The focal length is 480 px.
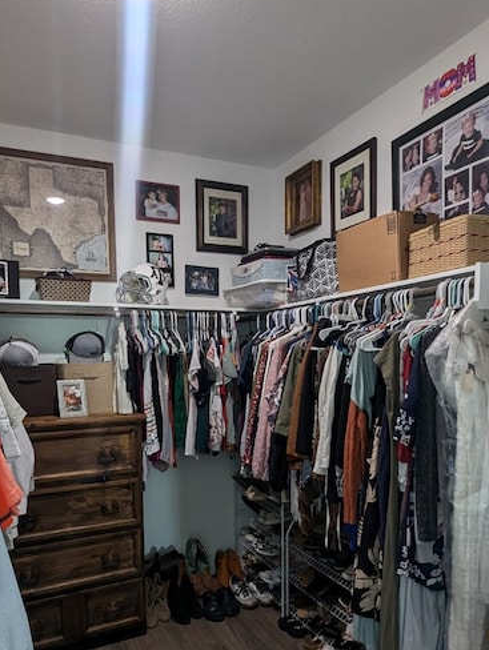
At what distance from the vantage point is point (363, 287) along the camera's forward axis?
2.07m

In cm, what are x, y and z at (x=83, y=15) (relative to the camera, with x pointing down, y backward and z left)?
(-107, -185, 57)

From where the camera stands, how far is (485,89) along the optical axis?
1.95 m

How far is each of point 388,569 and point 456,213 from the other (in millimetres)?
1401

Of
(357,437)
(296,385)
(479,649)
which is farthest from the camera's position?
(296,385)

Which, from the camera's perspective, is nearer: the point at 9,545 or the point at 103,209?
the point at 9,545

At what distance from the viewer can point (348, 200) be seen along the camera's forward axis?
263cm

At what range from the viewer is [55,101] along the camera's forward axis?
2402 mm

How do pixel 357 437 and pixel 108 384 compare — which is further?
pixel 108 384

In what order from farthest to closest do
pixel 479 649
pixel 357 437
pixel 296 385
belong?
1. pixel 296 385
2. pixel 357 437
3. pixel 479 649

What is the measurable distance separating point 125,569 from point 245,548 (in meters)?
0.89

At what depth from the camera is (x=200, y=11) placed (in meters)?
1.86

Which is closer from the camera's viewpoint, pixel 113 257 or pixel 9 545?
pixel 9 545

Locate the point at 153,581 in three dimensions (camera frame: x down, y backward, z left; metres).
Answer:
(1.49, -2.55, 0.52)

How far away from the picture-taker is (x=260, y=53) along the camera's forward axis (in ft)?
6.94

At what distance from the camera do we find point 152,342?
8.33 ft

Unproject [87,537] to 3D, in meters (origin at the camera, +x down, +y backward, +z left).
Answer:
(1.05, -2.18, 0.77)

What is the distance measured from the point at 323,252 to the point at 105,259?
3.94 ft

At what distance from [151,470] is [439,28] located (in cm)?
244

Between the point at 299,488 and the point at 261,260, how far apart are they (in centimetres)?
125

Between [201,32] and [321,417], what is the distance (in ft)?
5.00

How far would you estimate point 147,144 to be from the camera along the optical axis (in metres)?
2.88

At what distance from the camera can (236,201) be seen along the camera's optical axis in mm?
3186
